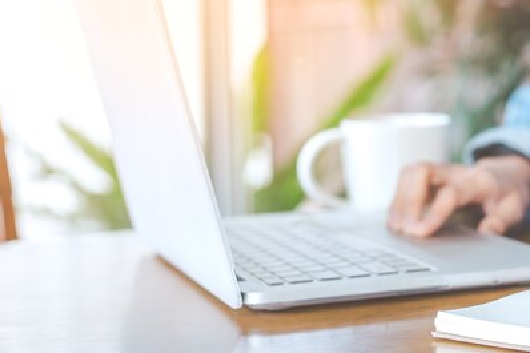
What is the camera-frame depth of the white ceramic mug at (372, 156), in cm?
124.2
